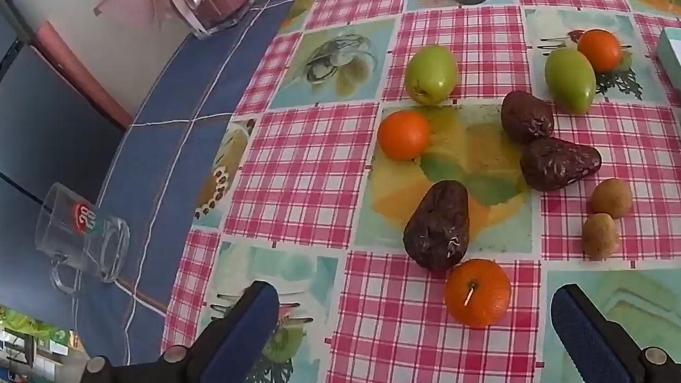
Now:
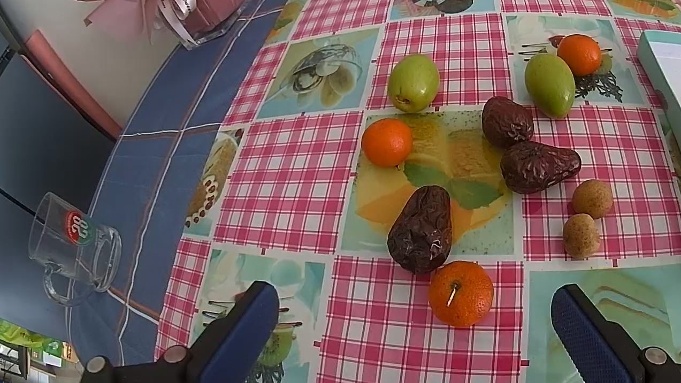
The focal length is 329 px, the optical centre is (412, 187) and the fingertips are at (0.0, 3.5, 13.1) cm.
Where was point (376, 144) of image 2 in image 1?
[392, 137]
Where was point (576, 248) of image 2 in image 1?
[596, 248]
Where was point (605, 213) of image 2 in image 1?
[625, 213]
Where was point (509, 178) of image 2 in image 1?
[528, 175]
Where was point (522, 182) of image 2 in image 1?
[542, 179]
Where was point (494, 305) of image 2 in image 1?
[510, 304]
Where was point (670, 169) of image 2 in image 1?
out of view
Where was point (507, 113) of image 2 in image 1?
[528, 108]
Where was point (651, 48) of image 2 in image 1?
[671, 46]
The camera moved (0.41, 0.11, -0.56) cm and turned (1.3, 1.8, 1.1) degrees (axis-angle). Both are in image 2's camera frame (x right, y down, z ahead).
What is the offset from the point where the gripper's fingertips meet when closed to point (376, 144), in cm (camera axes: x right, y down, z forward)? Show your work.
Match in image 1: (392, 137)
Lens distortion: small
With the camera's turn undone = (392, 137) rotated by (-1.3, -1.8, -1.1) degrees = (381, 145)
Shift in x = 381 - 376 = 5 px, too small to triangulate
Estimated depth ≈ 22.1 cm
Right of the camera = (x - centre x) × depth / focal length = (376 - 412) × 22.1 / 329 = -2.4 cm
Down from the camera = (y - centre y) × depth / focal length = (144 - 187) × 22.1 / 329 = -2.9 cm
From the fingertips = (right, down, depth) - fingertips = (-2.4, -2.9, 22.1) - (0.0, 3.5, 13.1) = (-2.4, -6.4, 9.0) cm
Is that point where the fingertips would close? no
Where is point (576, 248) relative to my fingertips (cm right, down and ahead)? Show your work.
Match in image 1: (596, 248)
Lens distortion: too large to triangulate
Estimated depth ≈ 17.2 cm
Right of the camera ≈ 9.6 cm
Down from the camera ≈ 3.5 cm
From the fingertips = (right, down, depth) - fingertips = (9.6, 3.5, 17.2) - (0.0, 3.5, 13.1) = (9.6, 0.0, 4.1) cm
Is that point where the fingertips would close? no
